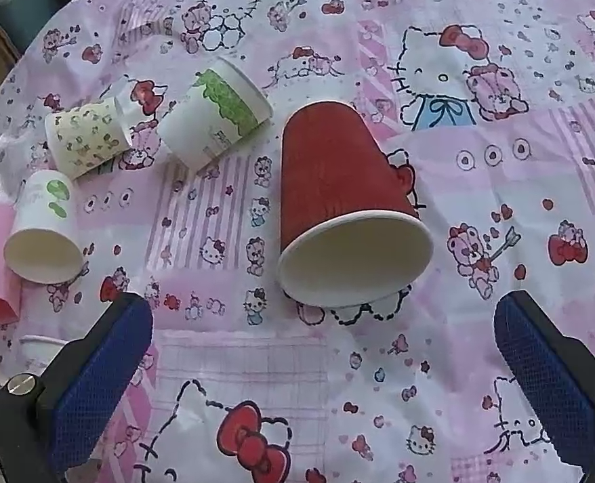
Give the depth of the spot at x=446, y=3 relative to the camera. Report lengths in cm. Digits only.
Answer: 36.7
Where in the image do you see the dark red ribbed cup, and how far from the camera (in cm)?
Answer: x=343, y=200, 20.5 cm
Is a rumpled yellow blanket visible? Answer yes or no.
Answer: No.
